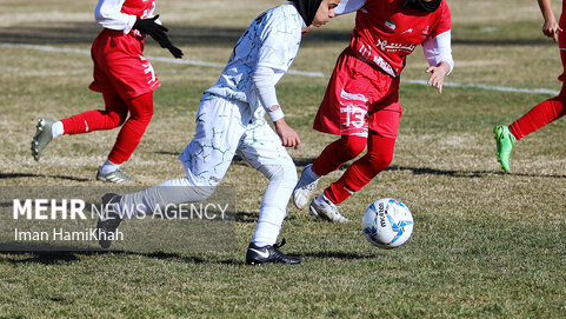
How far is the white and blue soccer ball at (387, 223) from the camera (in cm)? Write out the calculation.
Endpoints: (361, 223), (414, 223)
Actual span ≈ 28.7 cm
Span in the image = 414 - 361 = 53 px
Focal length ≈ 2270 px
Distance from the camera = focal length · actual span / span in the image = 2270 · 28.7 / 53 = 1229.2 cm
